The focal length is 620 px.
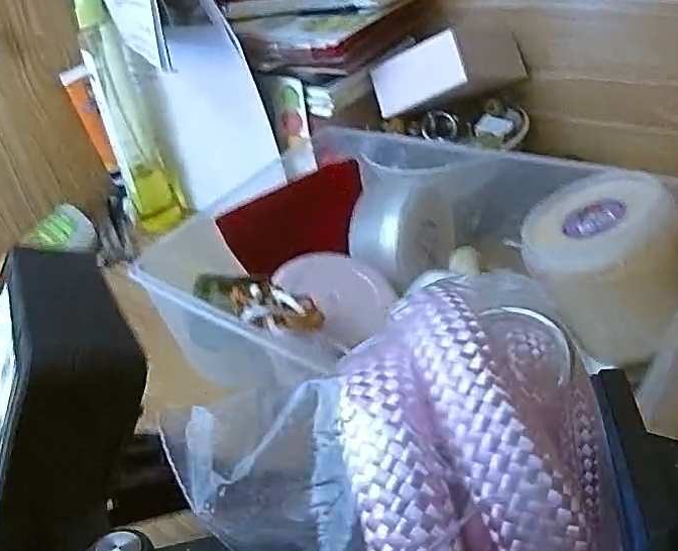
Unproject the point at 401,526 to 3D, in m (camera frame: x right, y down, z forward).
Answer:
(0.006, 0.027, 0.064)

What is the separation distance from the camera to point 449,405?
71 mm

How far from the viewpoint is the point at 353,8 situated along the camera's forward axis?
37.4cm

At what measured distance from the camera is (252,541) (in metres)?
0.072

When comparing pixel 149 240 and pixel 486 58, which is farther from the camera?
pixel 149 240

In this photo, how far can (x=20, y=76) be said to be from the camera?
1.541ft

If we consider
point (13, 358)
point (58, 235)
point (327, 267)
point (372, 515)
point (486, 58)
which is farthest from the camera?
point (58, 235)

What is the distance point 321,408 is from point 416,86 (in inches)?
12.52

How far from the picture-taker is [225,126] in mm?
427

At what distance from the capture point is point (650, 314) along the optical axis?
228mm

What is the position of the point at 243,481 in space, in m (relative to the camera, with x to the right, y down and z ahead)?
(-0.013, 0.026, 0.077)

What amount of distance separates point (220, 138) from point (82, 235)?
15.3 cm

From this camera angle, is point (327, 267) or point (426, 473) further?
point (327, 267)

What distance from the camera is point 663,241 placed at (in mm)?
215

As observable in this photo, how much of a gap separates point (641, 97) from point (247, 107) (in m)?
0.252

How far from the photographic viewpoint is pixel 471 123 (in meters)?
0.371

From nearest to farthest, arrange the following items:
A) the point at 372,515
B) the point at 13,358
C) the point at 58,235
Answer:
the point at 372,515, the point at 13,358, the point at 58,235

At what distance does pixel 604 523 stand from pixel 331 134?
342mm

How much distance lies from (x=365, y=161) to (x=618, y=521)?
13.11 inches

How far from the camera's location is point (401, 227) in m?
0.305

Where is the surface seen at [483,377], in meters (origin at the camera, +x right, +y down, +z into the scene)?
(0.017, 0.012, 0.071)

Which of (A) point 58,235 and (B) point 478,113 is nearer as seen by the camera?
(B) point 478,113

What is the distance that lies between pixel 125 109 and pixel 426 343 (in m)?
0.435
